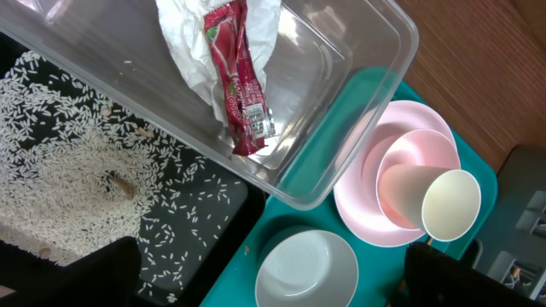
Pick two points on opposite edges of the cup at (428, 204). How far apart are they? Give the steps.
Real size ≈ 6.6 cm
Opposite edges: (425, 230), (433, 166)
Size in the image = √((433 - 425)² + (230 - 166)²) = 64 px
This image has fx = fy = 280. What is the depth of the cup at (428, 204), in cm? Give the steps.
Depth = focal length · real size / size in the image = 280 · 6.6 / 64 = 28.9 cm
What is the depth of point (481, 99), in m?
0.397
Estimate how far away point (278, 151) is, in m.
0.319
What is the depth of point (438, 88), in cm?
37.4
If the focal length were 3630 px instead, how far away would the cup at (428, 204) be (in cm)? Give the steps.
Depth = focal length · real size / size in the image = 3630 · 6.6 / 64 = 374.3 cm
